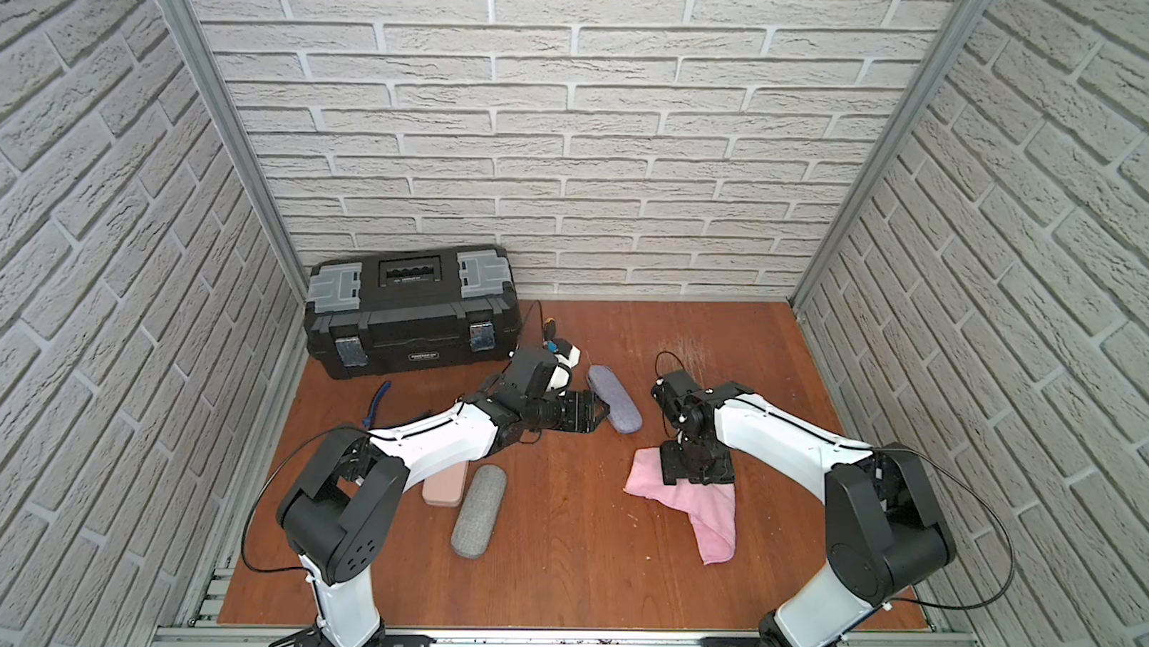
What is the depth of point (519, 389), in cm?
71.5
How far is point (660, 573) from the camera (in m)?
0.843
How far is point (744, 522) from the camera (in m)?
0.899
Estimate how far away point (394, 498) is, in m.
0.486
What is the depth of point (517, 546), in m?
0.868
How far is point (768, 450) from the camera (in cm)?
58.5
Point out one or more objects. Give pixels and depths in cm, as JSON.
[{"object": "grey felt eyeglass case", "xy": [480, 507], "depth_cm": 87.2}, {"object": "black plastic toolbox", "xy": [385, 316], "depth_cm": 97.2}]
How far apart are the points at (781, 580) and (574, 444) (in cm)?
40.7
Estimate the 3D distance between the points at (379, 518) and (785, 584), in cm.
69.6
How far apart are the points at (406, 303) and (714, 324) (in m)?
0.694
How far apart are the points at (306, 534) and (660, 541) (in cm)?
60.4
